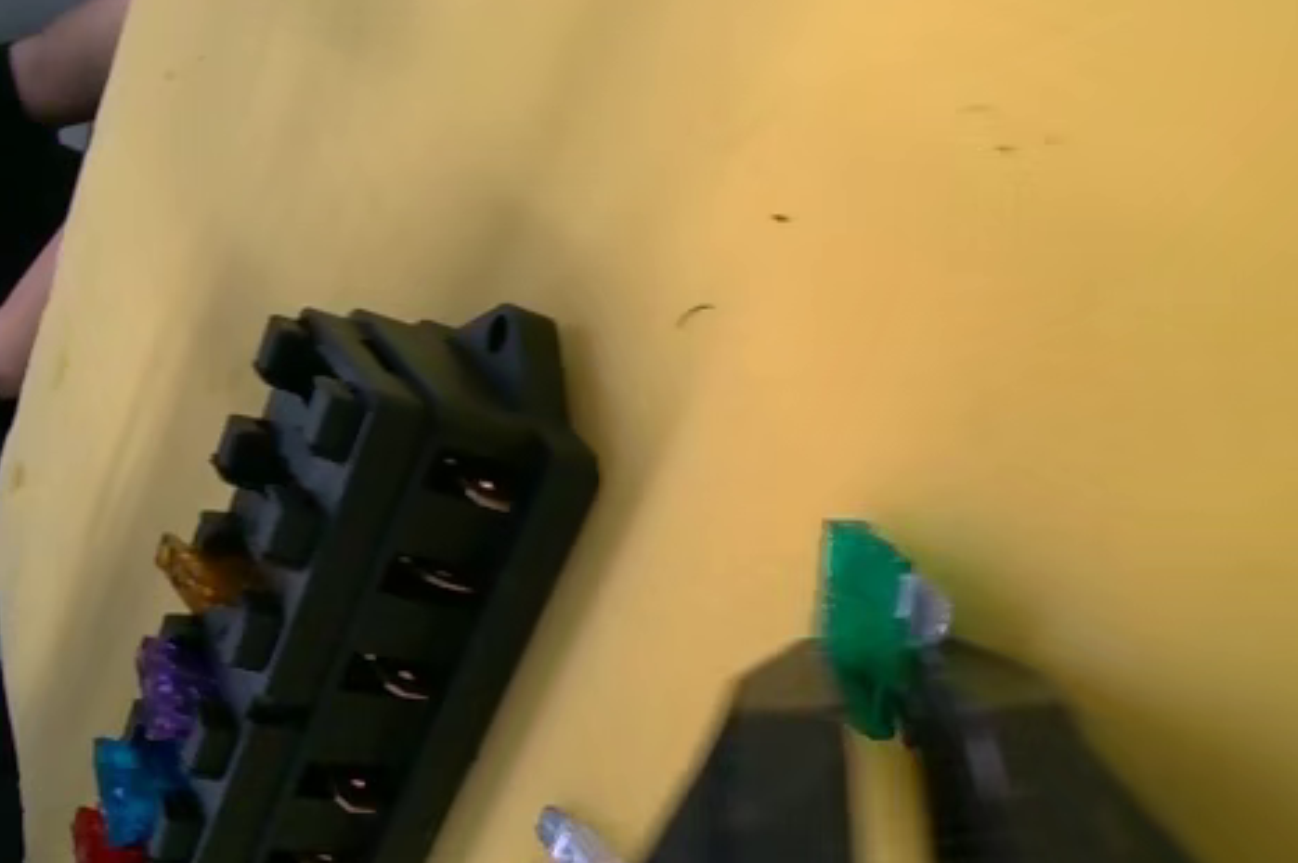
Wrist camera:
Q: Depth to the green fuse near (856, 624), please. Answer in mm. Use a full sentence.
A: In camera coordinates, the green fuse near (856, 624) has a depth of 97 millimeters.
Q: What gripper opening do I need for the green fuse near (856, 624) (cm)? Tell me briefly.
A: The width of the green fuse near (856, 624) is 1.2 centimeters.
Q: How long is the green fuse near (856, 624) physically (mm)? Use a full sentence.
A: Based on the photo, the length of the green fuse near (856, 624) is estimated at 18 millimeters.
